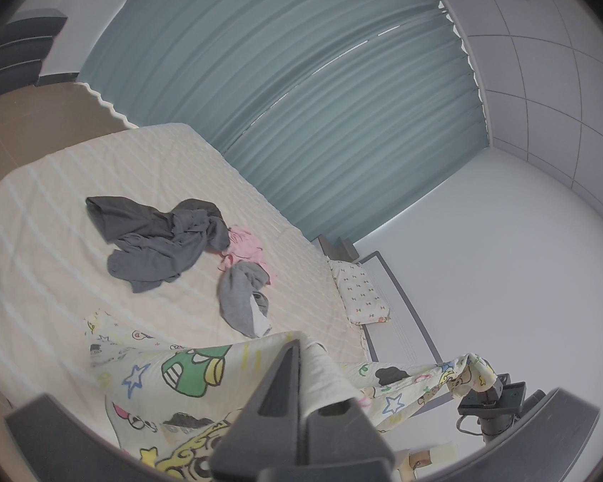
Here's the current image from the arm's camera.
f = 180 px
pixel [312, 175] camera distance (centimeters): 162.4
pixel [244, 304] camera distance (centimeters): 48.3
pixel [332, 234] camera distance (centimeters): 210.3
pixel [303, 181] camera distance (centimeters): 164.2
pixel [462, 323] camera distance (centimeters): 95.8
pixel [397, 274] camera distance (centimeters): 156.1
